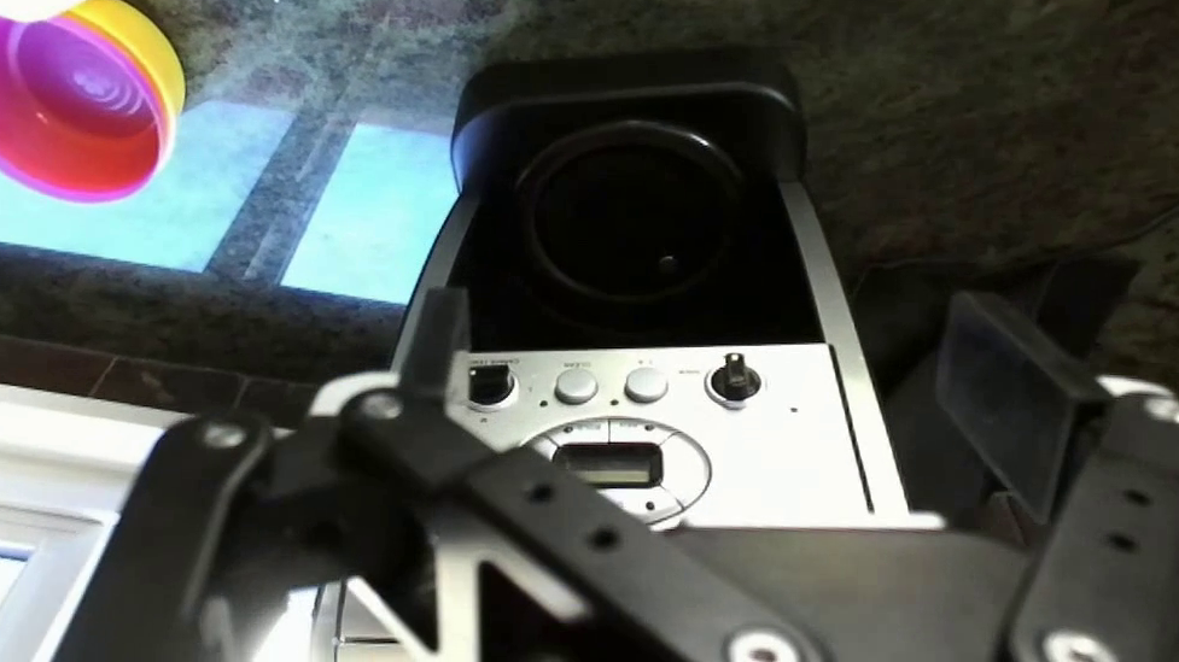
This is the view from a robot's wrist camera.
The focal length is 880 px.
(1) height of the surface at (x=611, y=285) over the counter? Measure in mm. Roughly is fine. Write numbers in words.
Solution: Forty-seven millimetres.
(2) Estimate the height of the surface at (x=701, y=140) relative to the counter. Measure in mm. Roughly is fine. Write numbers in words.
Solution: Forty-seven millimetres.
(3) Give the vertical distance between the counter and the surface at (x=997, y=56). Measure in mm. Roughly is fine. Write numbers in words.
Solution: Zero millimetres.
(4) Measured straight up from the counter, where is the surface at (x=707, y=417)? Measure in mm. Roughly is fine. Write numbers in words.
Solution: Two hundred fifty-seven millimetres.
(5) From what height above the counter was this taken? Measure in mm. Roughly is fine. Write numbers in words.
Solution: Four hundred fifty-seven millimetres.
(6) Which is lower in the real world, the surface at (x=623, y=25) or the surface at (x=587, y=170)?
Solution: The surface at (x=623, y=25).
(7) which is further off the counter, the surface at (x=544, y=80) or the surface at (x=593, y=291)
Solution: The surface at (x=593, y=291).
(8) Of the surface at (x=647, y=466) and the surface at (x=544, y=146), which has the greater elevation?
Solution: The surface at (x=647, y=466).
